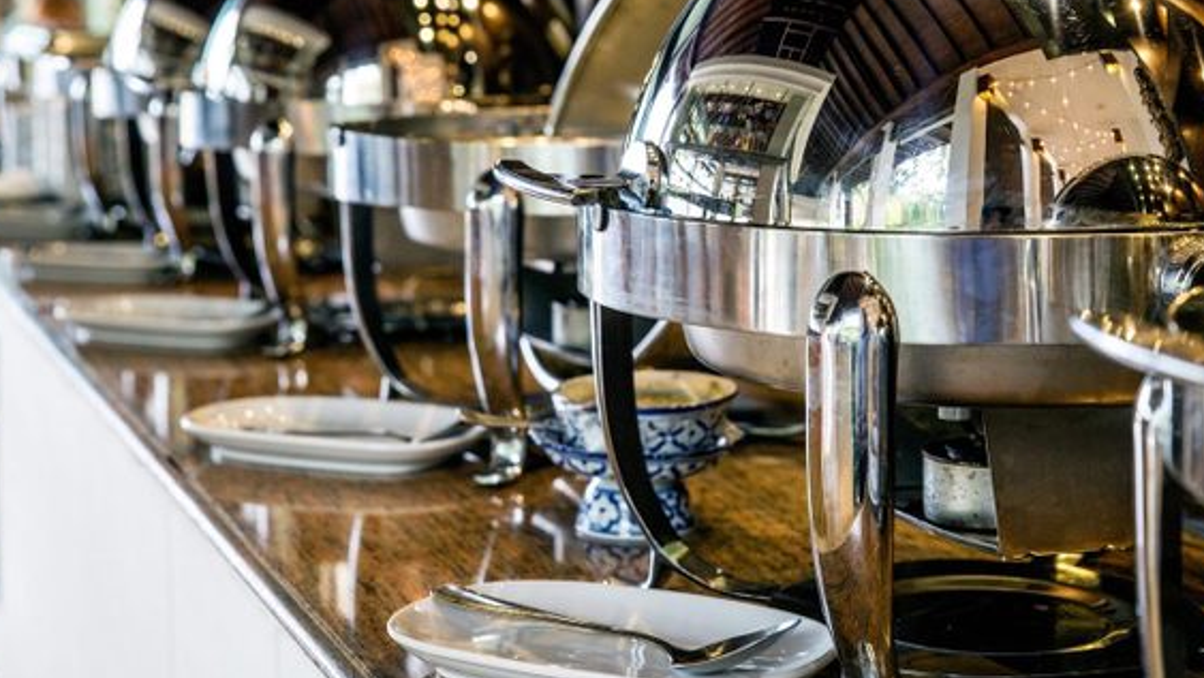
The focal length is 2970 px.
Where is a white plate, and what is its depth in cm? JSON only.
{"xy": [606, 655], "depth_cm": 160.9}
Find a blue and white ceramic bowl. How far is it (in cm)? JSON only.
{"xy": [664, 437], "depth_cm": 190.4}
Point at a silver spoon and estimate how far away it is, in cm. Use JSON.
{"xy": [670, 649], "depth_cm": 159.8}
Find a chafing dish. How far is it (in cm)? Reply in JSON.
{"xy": [557, 144], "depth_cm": 209.6}
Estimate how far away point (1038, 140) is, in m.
1.49
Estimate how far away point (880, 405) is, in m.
1.45
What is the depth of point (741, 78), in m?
1.57
